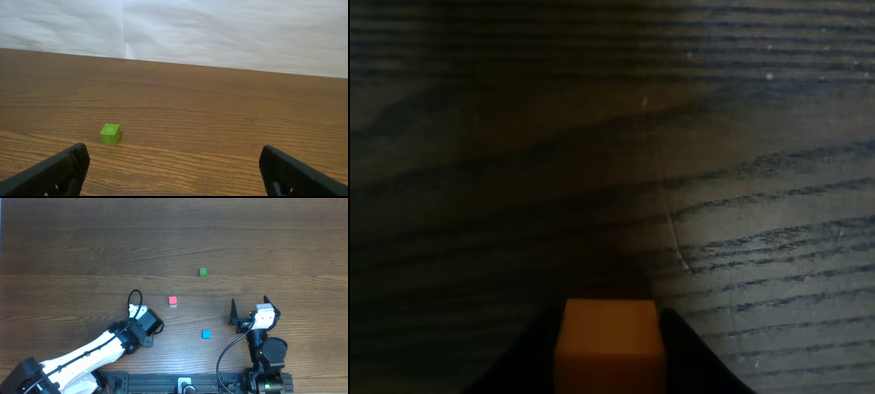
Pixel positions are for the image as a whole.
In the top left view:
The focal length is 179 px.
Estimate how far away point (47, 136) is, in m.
0.322
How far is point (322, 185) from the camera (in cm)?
6.1
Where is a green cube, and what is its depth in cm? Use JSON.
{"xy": [110, 134], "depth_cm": 30.7}
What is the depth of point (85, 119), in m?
0.368
